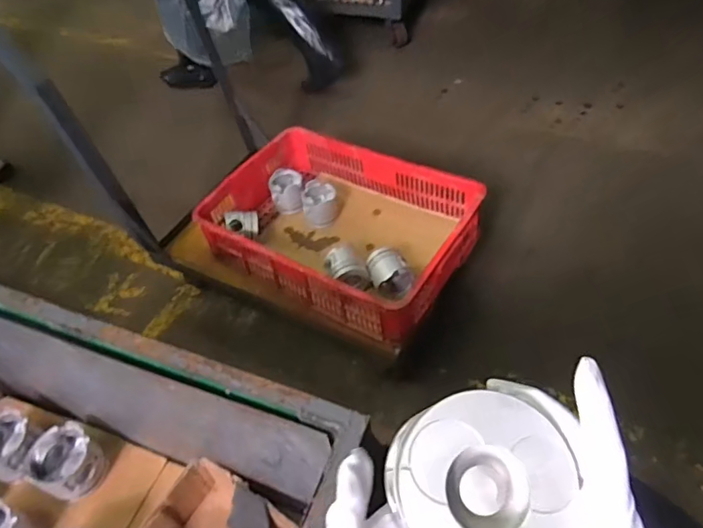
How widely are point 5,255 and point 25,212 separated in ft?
0.625

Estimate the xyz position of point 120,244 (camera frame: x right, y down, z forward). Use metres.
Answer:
(-0.716, -0.061, 1.619)

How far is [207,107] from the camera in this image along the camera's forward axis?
7.467ft

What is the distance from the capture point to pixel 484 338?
1.281 m

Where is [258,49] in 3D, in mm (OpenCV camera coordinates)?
(-348, -804, 1956)

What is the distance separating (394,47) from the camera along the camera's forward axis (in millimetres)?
2340

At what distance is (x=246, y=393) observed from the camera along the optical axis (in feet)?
1.714

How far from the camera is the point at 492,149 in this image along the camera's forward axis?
73.47 inches

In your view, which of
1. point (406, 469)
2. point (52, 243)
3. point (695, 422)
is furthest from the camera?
point (52, 243)

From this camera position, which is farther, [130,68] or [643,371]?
[130,68]

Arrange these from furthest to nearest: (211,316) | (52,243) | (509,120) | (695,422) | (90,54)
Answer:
(90,54)
(509,120)
(52,243)
(211,316)
(695,422)

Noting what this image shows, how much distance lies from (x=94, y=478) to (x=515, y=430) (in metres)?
0.773

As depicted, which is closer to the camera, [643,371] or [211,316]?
[643,371]

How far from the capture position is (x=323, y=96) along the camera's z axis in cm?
213.5

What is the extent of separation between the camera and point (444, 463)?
0.271m

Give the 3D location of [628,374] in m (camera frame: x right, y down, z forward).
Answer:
(0.601, 0.239, 1.133)

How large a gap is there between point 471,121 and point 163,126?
1333 millimetres

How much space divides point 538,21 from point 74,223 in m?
2.129

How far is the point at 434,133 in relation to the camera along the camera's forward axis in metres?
2.038

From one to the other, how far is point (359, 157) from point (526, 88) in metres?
1.076

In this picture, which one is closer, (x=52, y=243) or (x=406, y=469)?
(x=406, y=469)

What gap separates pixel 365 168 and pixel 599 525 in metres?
1.208

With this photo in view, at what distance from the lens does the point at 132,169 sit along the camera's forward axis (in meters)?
2.365
